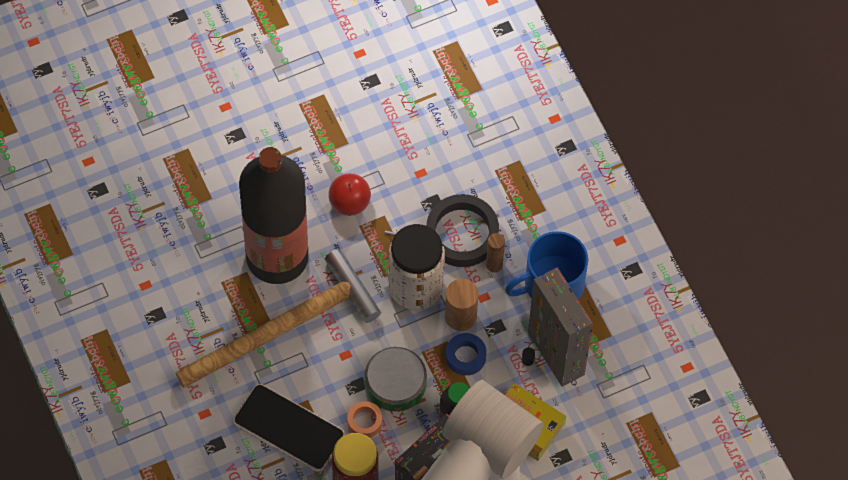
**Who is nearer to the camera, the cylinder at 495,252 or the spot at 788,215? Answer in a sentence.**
Looking at the cylinder at 495,252 and the spot at 788,215, what sits nearer the lens is the cylinder at 495,252.

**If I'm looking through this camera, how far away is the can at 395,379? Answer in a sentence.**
The distance between the lens and the can at 395,379 is 4.20 m.

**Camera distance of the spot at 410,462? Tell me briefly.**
The camera depth at the spot at 410,462 is 4.00 m.

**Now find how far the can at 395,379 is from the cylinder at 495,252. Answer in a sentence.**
The cylinder at 495,252 and the can at 395,379 are 0.23 m apart.

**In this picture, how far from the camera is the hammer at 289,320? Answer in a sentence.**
The distance from the camera to the hammer at 289,320 is 4.24 m.

